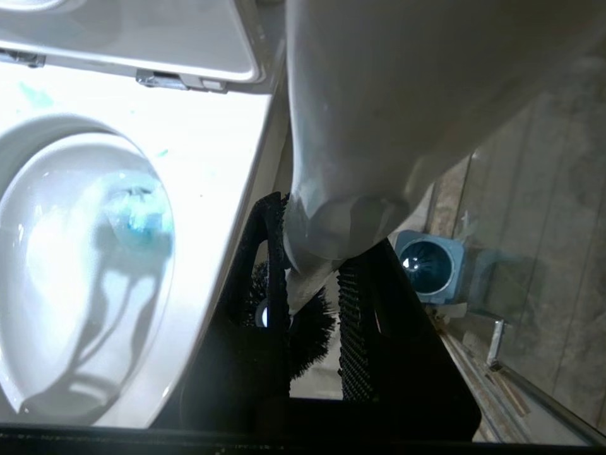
- Depth to the surface at column 68, row 380, please.
- I'd estimate 21.2 inches.
- Find the depth of the surface at column 83, row 65.
- It's 16.5 inches away.
- When you look at this picture and think about how far things are from the camera, which would you say is nearer, the surface at column 473, row 230 or the surface at column 126, row 114?
- The surface at column 126, row 114.
- Seen from the camera, which is farther off, the surface at column 566, row 121 or the surface at column 152, row 286?
- The surface at column 566, row 121, I'd say.
- what's the real distance the surface at column 473, row 230 to the surface at column 126, row 114
- I get 22.7 inches.
- Please determine how far apart the surface at column 566, row 121 and the surface at column 68, row 380 are.
- Approximately 36.8 inches.
- Estimate how far from the lens the surface at column 14, row 63 is.
- It's roughly 17.1 inches from the lens.
